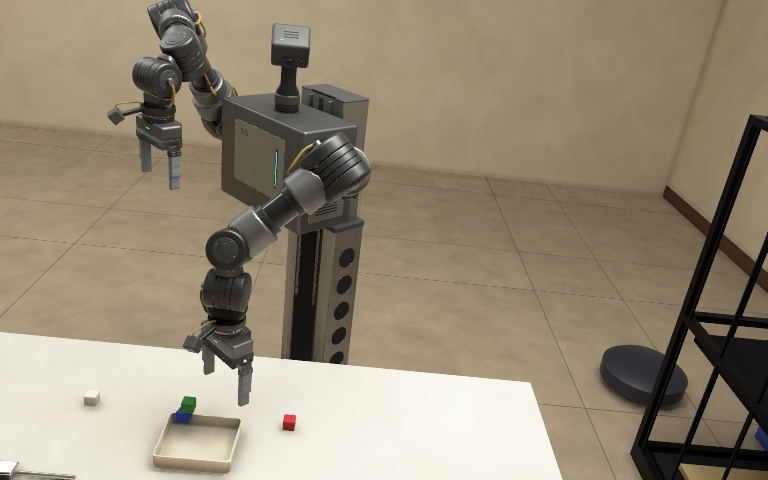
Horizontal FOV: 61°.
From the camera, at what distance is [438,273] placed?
3662 millimetres

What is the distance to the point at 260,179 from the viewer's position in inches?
66.80

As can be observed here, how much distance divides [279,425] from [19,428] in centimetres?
48.6

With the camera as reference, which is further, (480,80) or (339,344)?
(480,80)

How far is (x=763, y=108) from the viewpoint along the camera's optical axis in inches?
164.80

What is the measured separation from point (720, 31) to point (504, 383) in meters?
4.350

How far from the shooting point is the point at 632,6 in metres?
4.788

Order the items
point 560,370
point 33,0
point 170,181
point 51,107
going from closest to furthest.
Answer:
point 170,181, point 560,370, point 33,0, point 51,107

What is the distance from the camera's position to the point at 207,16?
4814 mm

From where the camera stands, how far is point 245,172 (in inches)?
68.46

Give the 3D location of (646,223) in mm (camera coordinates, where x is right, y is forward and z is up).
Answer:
(1922, 4783, 121)

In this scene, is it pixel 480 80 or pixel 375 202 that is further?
pixel 480 80

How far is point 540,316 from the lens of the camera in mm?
3354

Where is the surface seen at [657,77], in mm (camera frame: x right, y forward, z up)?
(2095, 5003, 1245)

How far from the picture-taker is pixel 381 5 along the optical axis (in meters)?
4.783

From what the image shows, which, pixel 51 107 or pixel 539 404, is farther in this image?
pixel 51 107

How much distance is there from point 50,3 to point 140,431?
14.891 ft

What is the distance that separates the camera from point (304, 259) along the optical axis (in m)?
1.972

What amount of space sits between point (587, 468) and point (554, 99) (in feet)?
11.024

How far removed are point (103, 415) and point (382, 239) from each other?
2.775 metres

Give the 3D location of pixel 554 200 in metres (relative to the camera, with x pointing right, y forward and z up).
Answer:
(1.307, 5.009, 0.303)

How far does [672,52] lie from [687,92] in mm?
346

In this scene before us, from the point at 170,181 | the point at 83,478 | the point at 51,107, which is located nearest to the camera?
the point at 83,478
